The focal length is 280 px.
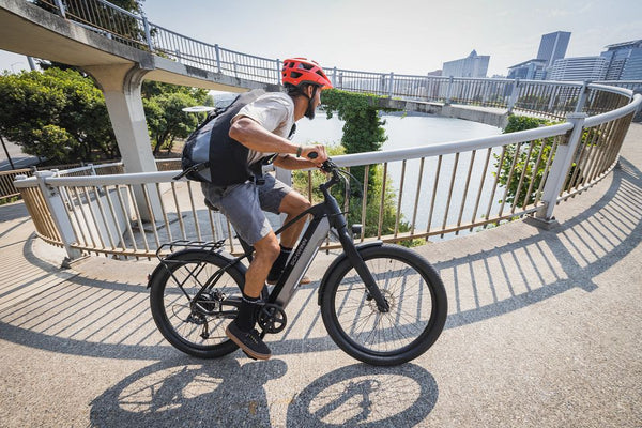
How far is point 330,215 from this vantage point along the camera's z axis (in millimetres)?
1753

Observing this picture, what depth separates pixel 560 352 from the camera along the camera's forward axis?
6.19ft

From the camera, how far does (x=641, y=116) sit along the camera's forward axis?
11.8 meters

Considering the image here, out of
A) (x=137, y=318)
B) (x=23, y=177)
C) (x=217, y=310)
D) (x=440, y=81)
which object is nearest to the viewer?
(x=217, y=310)

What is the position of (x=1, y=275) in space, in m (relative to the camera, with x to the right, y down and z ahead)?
(-4.29, 0.83, 3.74)

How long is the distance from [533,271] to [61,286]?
4.89 meters

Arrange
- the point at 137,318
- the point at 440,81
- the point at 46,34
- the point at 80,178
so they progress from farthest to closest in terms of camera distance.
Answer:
the point at 440,81, the point at 46,34, the point at 80,178, the point at 137,318

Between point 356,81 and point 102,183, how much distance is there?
653 inches

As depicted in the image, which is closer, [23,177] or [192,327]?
[192,327]

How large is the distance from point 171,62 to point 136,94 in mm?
1924

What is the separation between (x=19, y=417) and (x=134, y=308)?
978mm

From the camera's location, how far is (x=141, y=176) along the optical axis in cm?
280

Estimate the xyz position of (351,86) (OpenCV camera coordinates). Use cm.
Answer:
(189, -791, 1723)

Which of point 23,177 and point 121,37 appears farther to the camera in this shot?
point 121,37

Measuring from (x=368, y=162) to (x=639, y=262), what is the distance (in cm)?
289

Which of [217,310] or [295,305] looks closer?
[217,310]

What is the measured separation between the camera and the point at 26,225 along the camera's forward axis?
7.97m

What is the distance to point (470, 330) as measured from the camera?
2.11 metres

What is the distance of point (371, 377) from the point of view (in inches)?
70.4

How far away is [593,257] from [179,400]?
3933 millimetres

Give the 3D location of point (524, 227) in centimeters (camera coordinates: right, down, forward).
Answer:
(258, 17, 353)

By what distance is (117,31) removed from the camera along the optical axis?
27.1 ft

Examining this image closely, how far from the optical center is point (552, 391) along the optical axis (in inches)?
64.8
